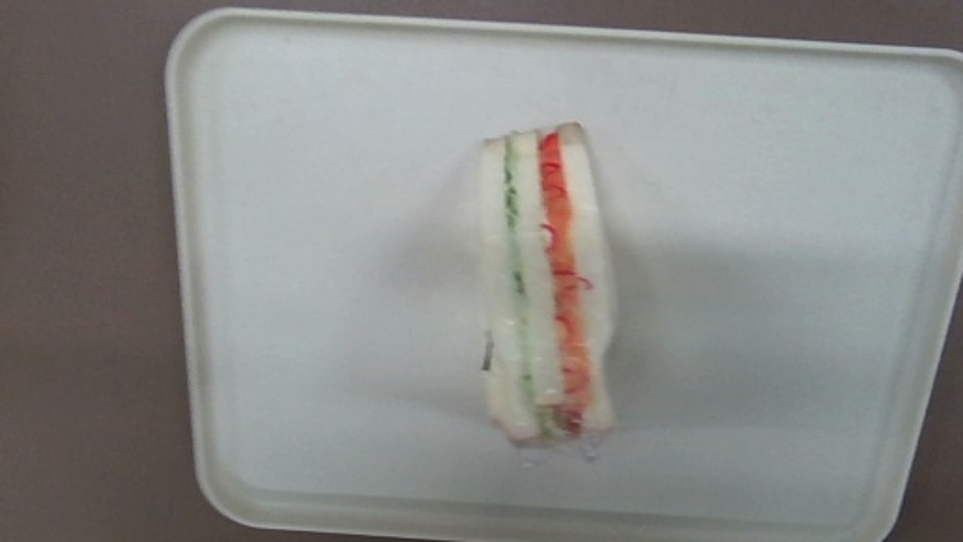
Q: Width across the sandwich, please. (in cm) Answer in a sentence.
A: Side to side, the width of the sandwich is about 5.3 centimetres.
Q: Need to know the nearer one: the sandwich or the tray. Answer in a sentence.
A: In the comparison between the sandwich and the tray, the closer to the camera is the sandwich.
